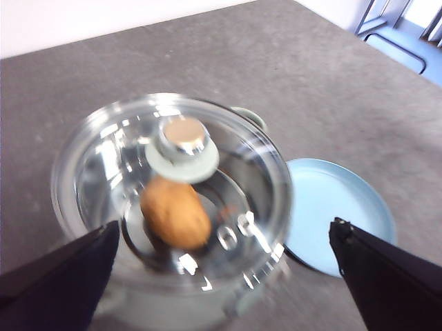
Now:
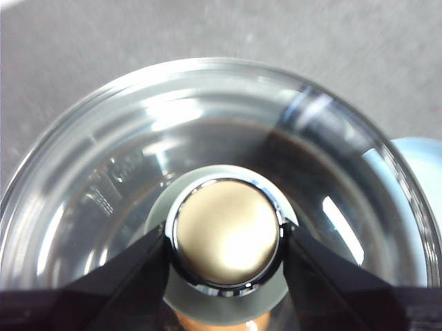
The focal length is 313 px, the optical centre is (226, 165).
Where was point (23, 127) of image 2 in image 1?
[46, 124]
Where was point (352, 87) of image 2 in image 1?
[284, 127]
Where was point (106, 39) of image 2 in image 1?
[115, 78]
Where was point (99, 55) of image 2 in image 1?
[109, 87]
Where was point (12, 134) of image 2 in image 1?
[37, 128]
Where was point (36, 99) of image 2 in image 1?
[59, 108]
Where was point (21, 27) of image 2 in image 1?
[52, 61]
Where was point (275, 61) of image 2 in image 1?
[233, 105]
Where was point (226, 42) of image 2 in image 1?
[200, 90]
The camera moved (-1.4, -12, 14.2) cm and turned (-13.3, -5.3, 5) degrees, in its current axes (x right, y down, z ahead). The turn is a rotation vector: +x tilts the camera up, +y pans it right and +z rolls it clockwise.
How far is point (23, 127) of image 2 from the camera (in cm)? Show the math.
In image 1: (46, 124)
Lens distortion: small
Without the rotation = (46, 124) rotated by (13.3, 5.3, -5) degrees = (69, 66)
Disparity in y = 66 - 127 = -61 px
Pixels from centre = 66 - 165 = -99 px
Depth = (focal length * move down - pixels from centre * move ahead) / disparity = (313 * (-12) - (-99) * 14.2) / (-61) = (-3756 - (-1405.8)) / (-61) = -2350.2 / (-61) = 38.5 cm
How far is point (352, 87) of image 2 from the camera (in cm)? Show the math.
In image 1: (284, 127)
Lens distortion: small
Without the rotation = (284, 127) rotated by (13.3, 5.3, -5) degrees = (312, 41)
Disparity in y = 41 - 87 = -46 px
Pixels from centre = 41 - 165 = -124 px
Depth = (focal length * move down - pixels from centre * move ahead) / disparity = (313 * (-12) - (-124) * 14.2) / (-46) = (-3756 - (-1760.8)) / (-46) = -1995.2 / (-46) = 43.4 cm
